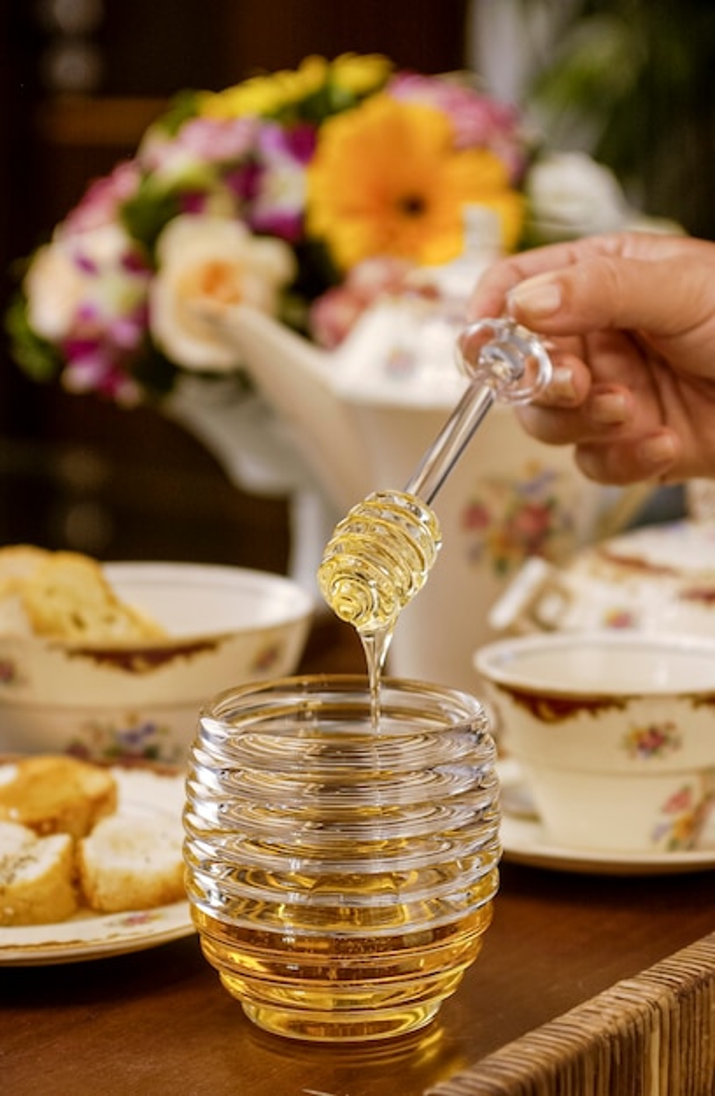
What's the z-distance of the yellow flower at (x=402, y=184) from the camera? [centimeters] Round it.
129
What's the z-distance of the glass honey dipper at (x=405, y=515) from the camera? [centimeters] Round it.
77
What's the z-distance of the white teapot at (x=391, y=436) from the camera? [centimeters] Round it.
109
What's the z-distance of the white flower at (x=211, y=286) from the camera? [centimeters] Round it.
127
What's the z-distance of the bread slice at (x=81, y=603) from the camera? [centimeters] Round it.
101
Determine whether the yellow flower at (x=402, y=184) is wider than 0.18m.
No
